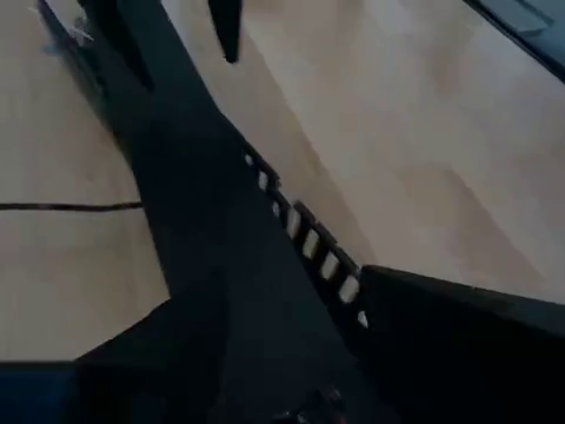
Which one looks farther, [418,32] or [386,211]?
[418,32]

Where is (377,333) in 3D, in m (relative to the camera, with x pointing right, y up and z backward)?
(0.024, -0.031, -0.096)

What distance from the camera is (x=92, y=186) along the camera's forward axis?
0.729ft

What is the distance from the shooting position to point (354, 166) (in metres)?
0.26

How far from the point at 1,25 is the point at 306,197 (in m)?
0.30

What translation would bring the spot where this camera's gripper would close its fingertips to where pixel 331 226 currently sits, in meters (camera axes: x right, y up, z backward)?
(0.023, 0.011, -0.115)

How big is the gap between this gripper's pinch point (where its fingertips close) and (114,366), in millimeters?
76

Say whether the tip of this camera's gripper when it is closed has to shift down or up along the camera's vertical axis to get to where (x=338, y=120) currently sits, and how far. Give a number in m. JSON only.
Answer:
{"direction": "up", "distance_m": 0.086}

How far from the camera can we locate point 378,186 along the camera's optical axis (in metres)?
0.25

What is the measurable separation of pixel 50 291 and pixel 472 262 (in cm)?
22.7

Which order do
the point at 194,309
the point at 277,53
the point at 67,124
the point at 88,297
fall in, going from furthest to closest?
1. the point at 277,53
2. the point at 67,124
3. the point at 88,297
4. the point at 194,309

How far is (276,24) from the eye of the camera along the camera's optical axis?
1.151ft

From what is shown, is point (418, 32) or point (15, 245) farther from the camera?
point (418, 32)

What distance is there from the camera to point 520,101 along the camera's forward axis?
1.046ft

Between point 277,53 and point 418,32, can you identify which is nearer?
point 277,53

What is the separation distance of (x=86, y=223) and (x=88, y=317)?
5.6 cm

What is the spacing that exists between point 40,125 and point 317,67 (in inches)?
8.34

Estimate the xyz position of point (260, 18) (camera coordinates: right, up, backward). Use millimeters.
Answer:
(-21, 180, -354)

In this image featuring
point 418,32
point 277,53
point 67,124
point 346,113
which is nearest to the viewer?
point 67,124

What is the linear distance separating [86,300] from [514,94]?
352 mm

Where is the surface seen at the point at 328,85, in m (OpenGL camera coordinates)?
(0.037, 0.100, -0.304)

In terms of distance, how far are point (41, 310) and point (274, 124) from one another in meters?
0.18

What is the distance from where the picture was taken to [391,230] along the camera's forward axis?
0.747 ft

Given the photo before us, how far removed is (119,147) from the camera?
24.3 centimetres

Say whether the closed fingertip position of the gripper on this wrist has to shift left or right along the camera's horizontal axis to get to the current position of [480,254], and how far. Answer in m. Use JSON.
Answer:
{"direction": "right", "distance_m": 0.109}

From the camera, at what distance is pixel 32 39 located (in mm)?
298

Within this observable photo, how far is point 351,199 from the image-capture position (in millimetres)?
239
